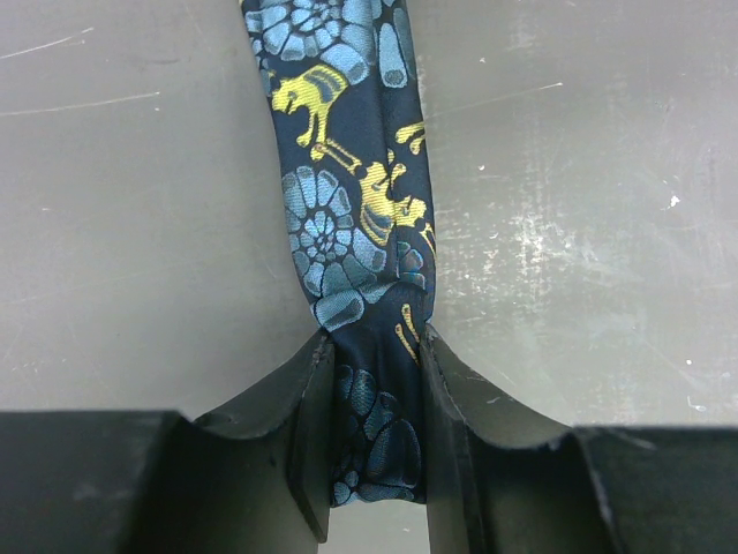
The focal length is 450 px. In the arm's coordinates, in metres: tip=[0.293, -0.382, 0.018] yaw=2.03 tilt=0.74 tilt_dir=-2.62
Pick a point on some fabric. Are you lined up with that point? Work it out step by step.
Fabric: at (334, 58)
Going straight down, the gripper lands at: (377, 335)
Offset right in the image ≈ -0.012 m
Offset up in the image ≈ 0.084 m
Image right, in the arm's axes = (cos(yaw), sin(yaw)) = (cos(2.03), sin(2.03)) = (-0.443, 0.896)
Image up, in the arm's axes = (-sin(yaw), cos(yaw)) = (-0.896, -0.443)
Move = offset right · image right + offset up · image up = -0.012 · (-0.443, 0.896) + 0.084 · (-0.896, -0.443) = (-0.070, -0.048) m
Goal = tip + move = (0.293, -0.382) + (-0.070, -0.048) = (0.223, -0.430) m
Distance to move = √((-0.070)² + (-0.048)²) = 0.085 m
Lined up (within 0.02 m)? 0.085 ≥ 0.02, so no
